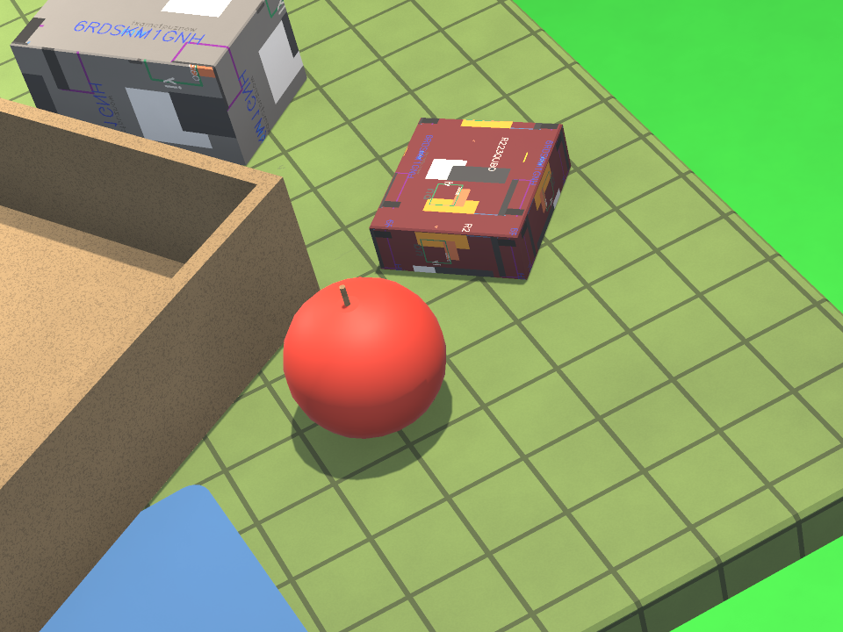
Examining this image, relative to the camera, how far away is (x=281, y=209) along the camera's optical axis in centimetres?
90.7

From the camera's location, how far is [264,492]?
87.4 cm

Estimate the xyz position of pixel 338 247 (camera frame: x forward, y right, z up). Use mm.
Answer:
(979, -40, 33)

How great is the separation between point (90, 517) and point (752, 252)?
0.317 m

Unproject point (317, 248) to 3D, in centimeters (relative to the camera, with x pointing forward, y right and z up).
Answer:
(98.1, -5.0, 3.2)

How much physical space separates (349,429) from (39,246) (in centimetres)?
24.2

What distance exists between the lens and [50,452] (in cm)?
81.8

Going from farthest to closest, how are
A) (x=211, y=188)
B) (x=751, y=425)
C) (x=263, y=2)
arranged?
(x=263, y=2), (x=211, y=188), (x=751, y=425)

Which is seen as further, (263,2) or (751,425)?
(263,2)

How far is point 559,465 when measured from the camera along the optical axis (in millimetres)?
851

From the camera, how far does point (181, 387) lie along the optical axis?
2.885ft

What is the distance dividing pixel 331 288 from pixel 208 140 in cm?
19.9

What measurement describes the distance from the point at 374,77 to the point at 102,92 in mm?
142

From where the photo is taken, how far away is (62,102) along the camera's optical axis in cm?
106.2

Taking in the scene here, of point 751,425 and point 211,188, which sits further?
point 211,188

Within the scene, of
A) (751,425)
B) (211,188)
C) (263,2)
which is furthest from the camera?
(263,2)

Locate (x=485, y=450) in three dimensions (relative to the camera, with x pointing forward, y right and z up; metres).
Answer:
(0.865, 0.027, -0.057)

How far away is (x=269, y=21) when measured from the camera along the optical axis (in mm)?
1036

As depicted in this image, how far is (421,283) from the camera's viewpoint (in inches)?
37.34

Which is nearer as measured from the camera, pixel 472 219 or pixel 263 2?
pixel 472 219

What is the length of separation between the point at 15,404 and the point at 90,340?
0.156 feet

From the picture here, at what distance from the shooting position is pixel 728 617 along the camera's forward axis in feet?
5.174

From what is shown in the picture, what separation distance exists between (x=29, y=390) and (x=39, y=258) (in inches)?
3.65
